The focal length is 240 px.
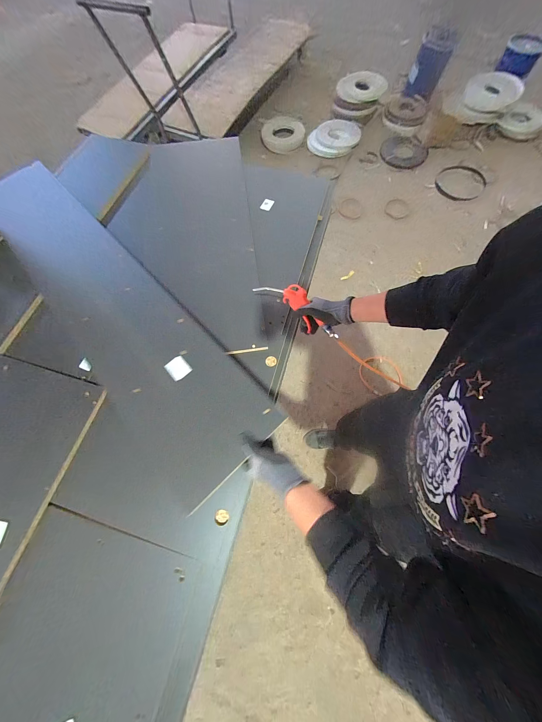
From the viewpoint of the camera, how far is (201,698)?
100.3cm

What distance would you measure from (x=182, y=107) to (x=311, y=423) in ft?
8.462

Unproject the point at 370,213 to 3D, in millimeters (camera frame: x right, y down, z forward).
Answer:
(825, -1227, 1990)

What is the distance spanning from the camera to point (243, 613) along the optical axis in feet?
3.639

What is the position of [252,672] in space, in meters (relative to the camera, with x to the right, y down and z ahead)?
(-0.081, 1.352, 1.039)

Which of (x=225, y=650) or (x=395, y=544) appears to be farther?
(x=225, y=650)

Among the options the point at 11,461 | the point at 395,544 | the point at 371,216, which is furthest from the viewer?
the point at 371,216

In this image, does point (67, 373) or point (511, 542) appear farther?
point (67, 373)

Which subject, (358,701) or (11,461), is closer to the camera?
(11,461)

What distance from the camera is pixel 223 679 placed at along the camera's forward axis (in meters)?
1.033

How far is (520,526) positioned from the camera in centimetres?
16.8

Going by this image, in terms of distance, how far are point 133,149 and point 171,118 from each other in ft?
4.646

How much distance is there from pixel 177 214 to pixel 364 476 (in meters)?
1.639

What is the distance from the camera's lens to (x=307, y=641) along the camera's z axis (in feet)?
3.516

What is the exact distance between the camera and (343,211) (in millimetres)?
1963

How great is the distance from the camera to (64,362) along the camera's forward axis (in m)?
0.746

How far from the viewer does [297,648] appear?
1068 mm

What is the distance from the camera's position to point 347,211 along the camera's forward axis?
1.965 m

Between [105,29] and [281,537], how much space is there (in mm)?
3244

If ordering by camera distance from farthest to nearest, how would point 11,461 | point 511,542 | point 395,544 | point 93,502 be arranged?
1. point 11,461
2. point 93,502
3. point 395,544
4. point 511,542

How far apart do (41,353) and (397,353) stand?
169.9 cm

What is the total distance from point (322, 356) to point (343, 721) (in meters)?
1.605

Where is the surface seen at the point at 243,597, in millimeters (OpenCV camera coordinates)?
(-131, 1116, 1130)
